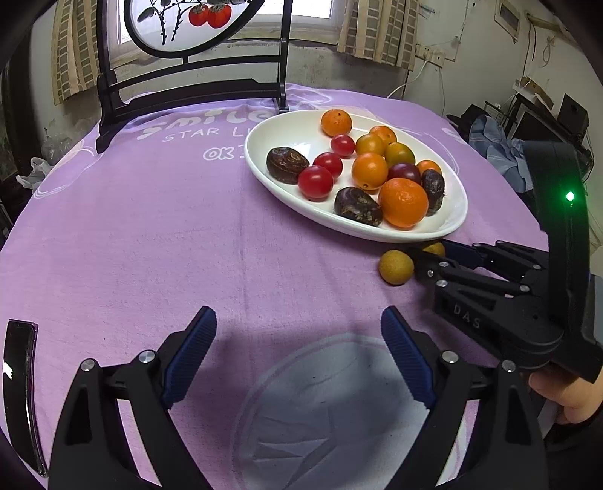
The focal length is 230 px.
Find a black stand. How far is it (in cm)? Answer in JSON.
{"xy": [139, 107], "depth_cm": 30.2}
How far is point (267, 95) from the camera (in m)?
0.346
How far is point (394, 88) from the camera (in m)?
0.860
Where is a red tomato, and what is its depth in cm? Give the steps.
Position in the image: (315, 182)
Edges: (297, 182), (333, 182)
Size in the image = 333 - 297 = 36 px
Physical size ≈ 3.1 cm
Depth = focal length · physical size / size in the image = 230 · 3.1 / 36 = 19.8 cm
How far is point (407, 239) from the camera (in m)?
0.154
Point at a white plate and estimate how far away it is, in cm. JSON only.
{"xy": [296, 130], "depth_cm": 28.0}
